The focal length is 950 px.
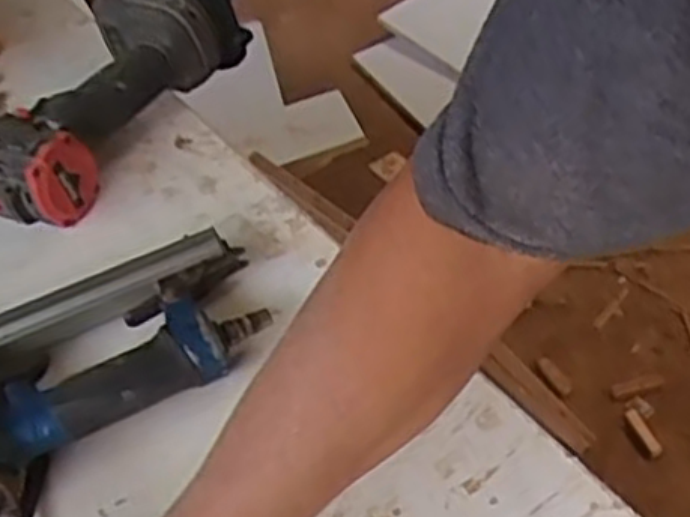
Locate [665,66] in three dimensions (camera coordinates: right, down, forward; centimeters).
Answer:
(9.3, -5.5, 26.9)

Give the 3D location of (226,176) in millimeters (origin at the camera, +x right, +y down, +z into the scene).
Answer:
(-80, -56, 681)

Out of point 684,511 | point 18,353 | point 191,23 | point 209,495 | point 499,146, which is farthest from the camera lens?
point 684,511

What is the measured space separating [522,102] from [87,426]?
308mm

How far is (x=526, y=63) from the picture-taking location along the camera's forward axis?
313 mm

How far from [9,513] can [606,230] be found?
0.33 m

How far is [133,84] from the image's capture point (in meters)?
0.70

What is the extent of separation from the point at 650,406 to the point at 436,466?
1.00 meters

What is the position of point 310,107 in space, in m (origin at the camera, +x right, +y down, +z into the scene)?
(-0.048, -0.227, 1.472)

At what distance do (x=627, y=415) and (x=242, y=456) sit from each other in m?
1.11

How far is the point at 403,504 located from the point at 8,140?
355 millimetres

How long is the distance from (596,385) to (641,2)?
121.0cm

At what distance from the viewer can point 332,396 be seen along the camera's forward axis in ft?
1.21

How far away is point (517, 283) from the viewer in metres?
0.37

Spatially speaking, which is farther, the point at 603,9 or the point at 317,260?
the point at 317,260

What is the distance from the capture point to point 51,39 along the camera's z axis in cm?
85.5

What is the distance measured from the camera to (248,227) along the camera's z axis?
63.2 cm

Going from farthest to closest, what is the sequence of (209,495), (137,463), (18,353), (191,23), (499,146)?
(191,23) > (18,353) > (137,463) > (209,495) > (499,146)

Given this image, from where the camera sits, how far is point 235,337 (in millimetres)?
544

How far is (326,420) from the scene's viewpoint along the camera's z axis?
370 mm

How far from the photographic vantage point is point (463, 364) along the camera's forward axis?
0.38m

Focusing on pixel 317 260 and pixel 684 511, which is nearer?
pixel 317 260
